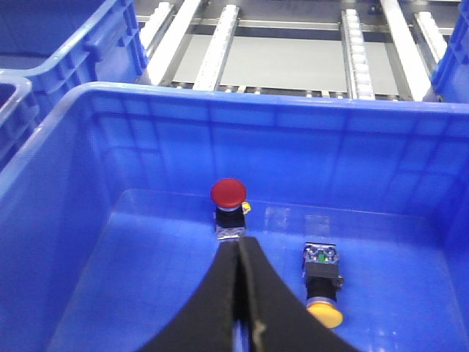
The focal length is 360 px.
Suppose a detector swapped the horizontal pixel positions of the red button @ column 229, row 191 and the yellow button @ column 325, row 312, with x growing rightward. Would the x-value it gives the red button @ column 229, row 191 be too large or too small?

too large

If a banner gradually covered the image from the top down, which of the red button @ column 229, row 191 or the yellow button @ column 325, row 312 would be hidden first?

the red button

